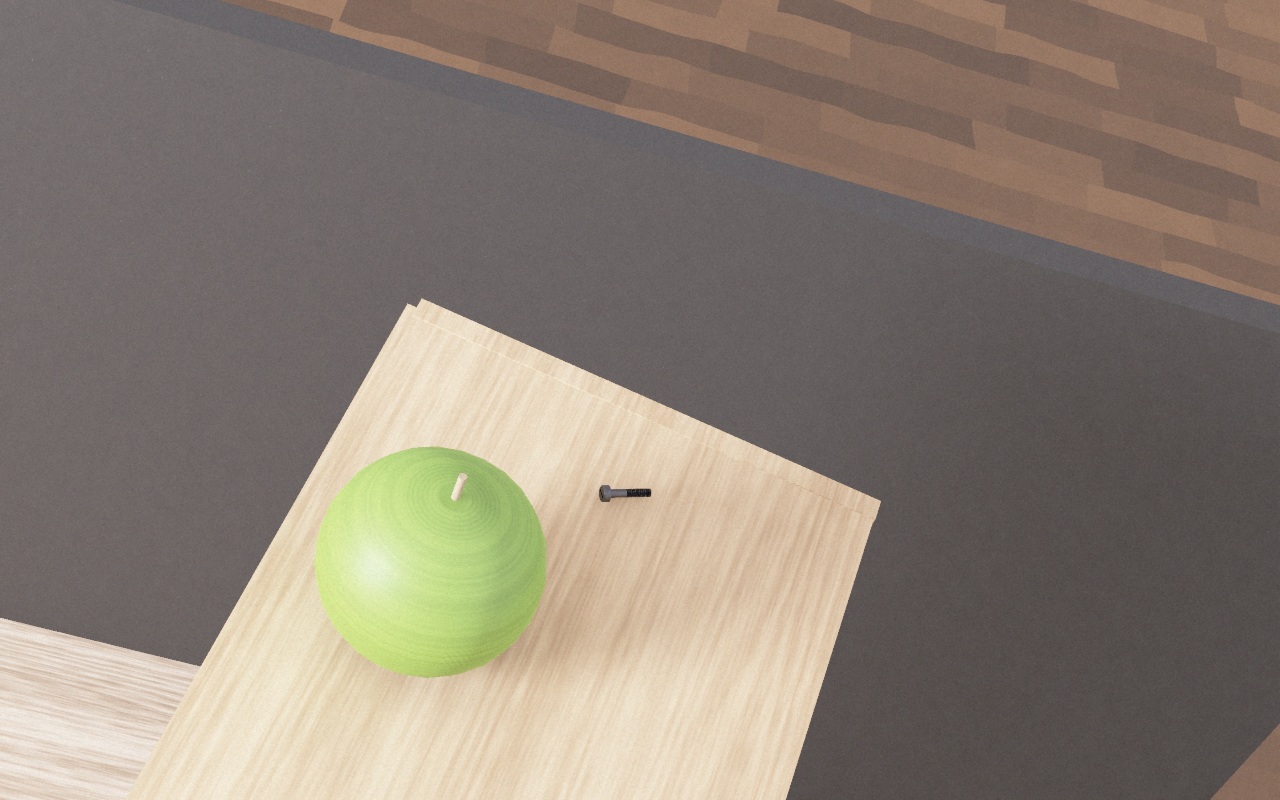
Can you estimate how far pixel x=539, y=182 is from the bolt at x=621, y=493?
Options: 18.1 cm | 32.6 cm

32.6 cm

Identify whichever of pixel x=624, y=67 and the bolt at x=621, y=493 lies farther from the camera.
Options: the bolt at x=621, y=493 | pixel x=624, y=67

pixel x=624, y=67

Judging from the image, how far is pixel x=934, y=499 from pixel x=830, y=698?
Options: 19.0 cm | 9.3 cm | 6.5 cm | 13.3 cm

19.0 cm

Now find how far pixel x=624, y=67 is from pixel x=249, y=692.
Options: 237.5 cm | 391.3 cm

237.5 cm

So how far is pixel x=1187, y=672 from pixel x=613, y=723?
Options: 277.3 cm | 66.1 cm | 135.4 cm | 567.9 cm

66.1 cm

Which one's nearer, pixel x=830, y=698 or pixel x=249, y=692?
Options: pixel x=830, y=698 | pixel x=249, y=692

pixel x=249, y=692

Depth reading at pixel x=539, y=182?
Options: 216.0 cm | 105.8 cm

105.8 cm

What distance is pixel x=1187, y=672 from the camera at?
Options: 128.5 cm | 27.7 cm | 59.7 cm | 276.7 cm

128.5 cm

